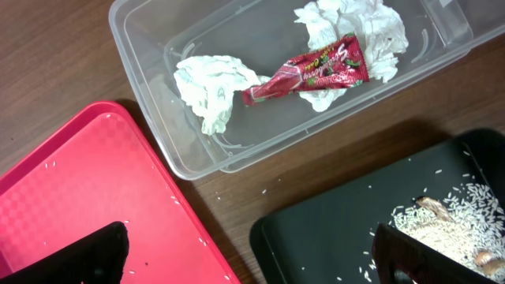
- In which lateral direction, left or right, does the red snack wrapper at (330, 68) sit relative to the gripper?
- Right, no doubt.
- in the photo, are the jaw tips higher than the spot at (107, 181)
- No.
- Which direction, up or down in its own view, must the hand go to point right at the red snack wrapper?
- Shift up, then it points at the red snack wrapper.
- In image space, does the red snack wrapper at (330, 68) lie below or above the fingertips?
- The red snack wrapper at (330, 68) appears above the fingertips in the photo.
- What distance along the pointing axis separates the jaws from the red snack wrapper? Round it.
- 21 cm.
